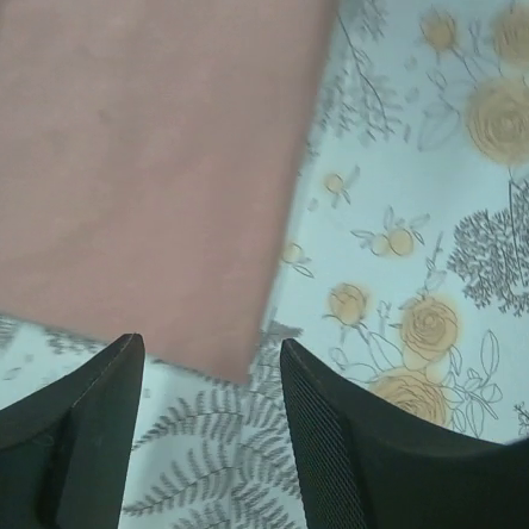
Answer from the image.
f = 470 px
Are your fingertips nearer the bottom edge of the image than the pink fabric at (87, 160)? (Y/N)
Y
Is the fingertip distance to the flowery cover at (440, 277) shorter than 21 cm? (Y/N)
Y
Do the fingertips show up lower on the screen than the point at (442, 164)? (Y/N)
Y
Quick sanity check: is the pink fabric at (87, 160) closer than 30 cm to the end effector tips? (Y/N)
Y
